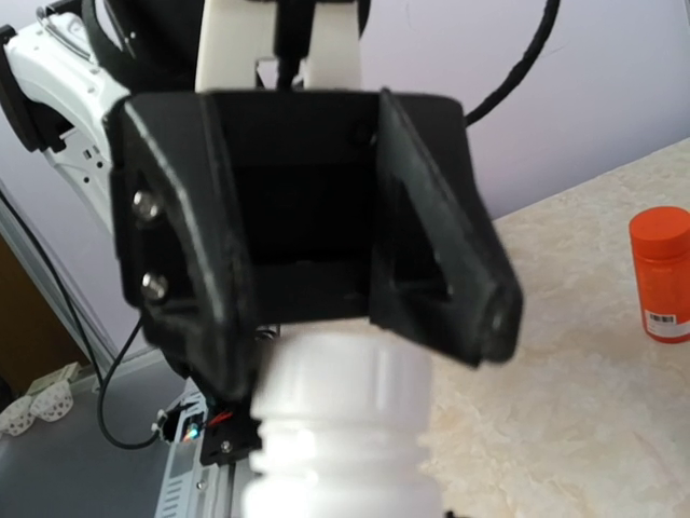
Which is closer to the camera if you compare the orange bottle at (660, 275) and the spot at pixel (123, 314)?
The nearer one is the orange bottle at (660, 275).

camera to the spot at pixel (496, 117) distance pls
The camera is 73 cm from the spot at pixel (496, 117).

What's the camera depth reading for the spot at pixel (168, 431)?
62 cm from the camera.

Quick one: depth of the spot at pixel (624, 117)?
About 75 cm.

